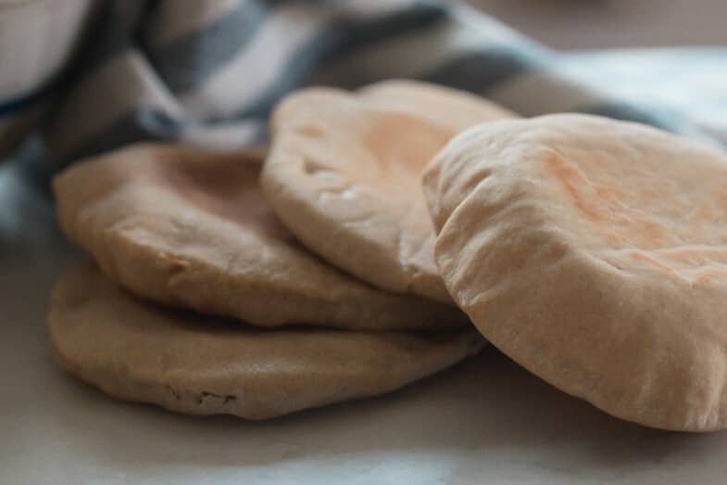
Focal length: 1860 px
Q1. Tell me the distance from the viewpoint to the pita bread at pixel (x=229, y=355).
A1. About 624 millimeters.

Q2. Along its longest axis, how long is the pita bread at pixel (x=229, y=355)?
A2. About 144 millimeters.

